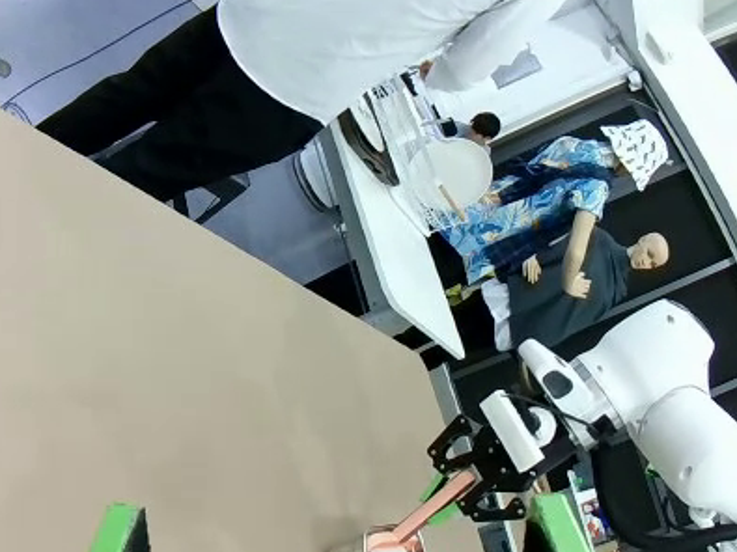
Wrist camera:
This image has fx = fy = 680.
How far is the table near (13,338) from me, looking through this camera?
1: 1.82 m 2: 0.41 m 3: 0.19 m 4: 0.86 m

2

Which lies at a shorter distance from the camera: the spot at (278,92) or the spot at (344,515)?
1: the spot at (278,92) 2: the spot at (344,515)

2

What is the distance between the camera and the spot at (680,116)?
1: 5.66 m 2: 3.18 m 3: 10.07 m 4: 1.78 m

2

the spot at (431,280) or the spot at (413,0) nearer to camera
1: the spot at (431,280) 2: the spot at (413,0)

2

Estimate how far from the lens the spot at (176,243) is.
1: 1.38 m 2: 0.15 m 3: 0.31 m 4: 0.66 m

4

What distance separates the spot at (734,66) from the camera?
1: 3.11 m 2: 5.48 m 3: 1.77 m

1

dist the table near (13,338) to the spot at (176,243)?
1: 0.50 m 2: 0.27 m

2

